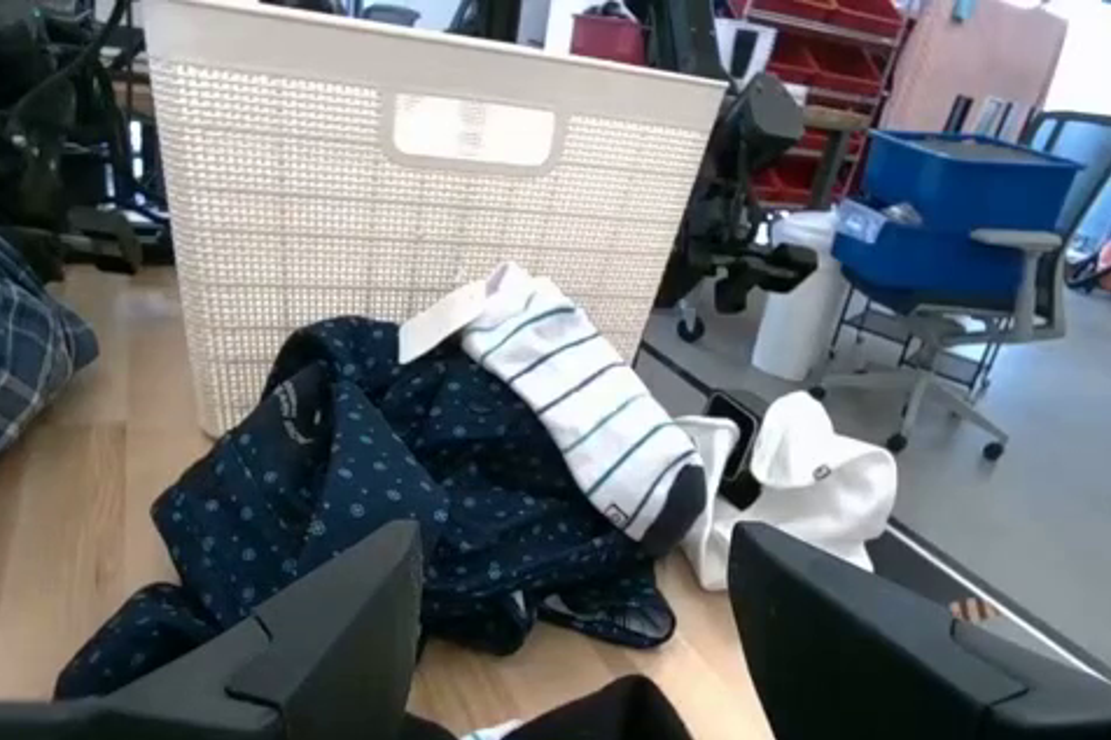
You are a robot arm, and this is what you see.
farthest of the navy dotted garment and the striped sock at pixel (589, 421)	striped sock
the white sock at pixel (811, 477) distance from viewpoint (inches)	16.5
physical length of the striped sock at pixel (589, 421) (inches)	6.1
